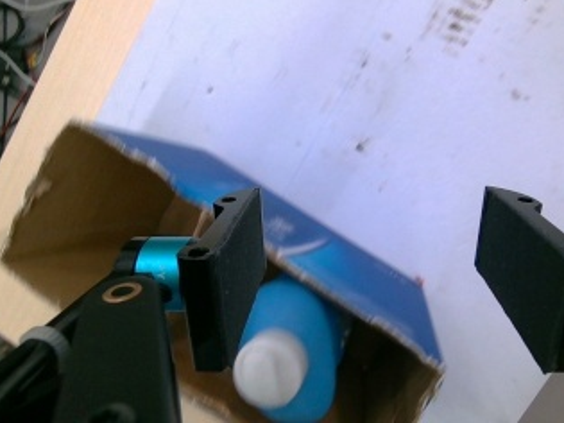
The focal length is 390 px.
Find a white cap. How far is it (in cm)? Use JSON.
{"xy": [271, 364], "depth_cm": 17.9}
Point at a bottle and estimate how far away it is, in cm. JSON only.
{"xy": [298, 327], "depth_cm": 19.5}
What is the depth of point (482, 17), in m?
0.339
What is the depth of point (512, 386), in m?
0.358
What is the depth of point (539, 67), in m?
0.337
